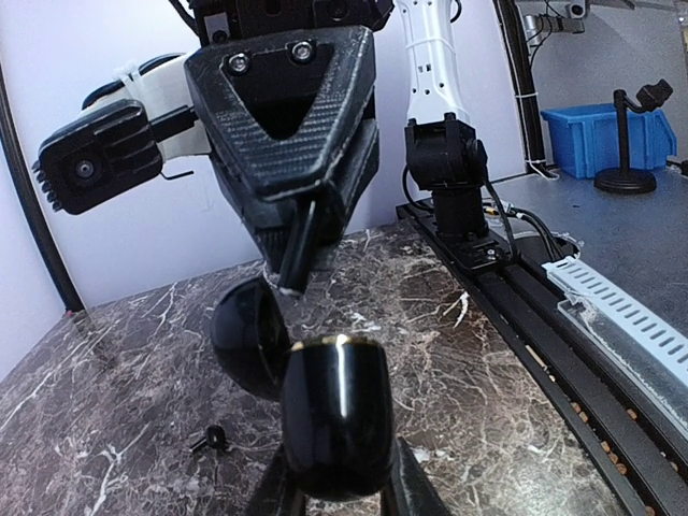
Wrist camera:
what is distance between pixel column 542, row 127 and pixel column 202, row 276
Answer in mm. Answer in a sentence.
distance from pixel column 542, row 127 to pixel column 202, row 276 is roughly 682 mm
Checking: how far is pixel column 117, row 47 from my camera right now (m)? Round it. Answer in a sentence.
Pixel column 117, row 47 has a depth from the camera of 0.52 m.
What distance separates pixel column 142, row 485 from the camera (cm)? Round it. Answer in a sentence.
The camera sees pixel column 142, row 485 at a depth of 21 cm.
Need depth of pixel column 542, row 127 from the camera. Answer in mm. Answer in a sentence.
Measured from the camera, pixel column 542, row 127 is 602 mm away.
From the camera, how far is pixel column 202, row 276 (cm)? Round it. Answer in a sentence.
Looking through the camera, pixel column 202, row 276 is about 59 cm away.
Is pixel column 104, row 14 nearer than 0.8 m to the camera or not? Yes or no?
yes
